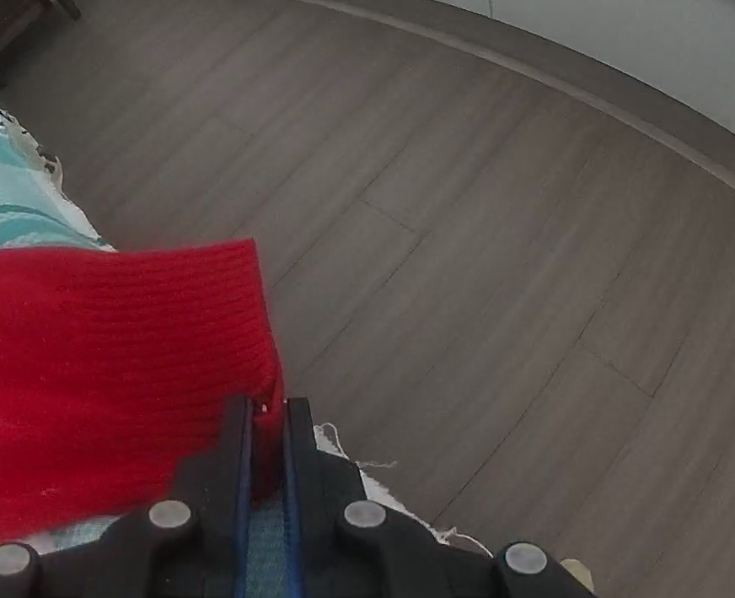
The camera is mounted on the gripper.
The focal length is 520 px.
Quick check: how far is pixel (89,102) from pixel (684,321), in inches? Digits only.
46.9
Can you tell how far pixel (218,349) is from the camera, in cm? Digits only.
12.6
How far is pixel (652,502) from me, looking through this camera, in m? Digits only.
0.487
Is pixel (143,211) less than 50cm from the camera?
No
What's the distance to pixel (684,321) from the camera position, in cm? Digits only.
56.3
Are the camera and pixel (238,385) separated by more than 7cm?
Yes
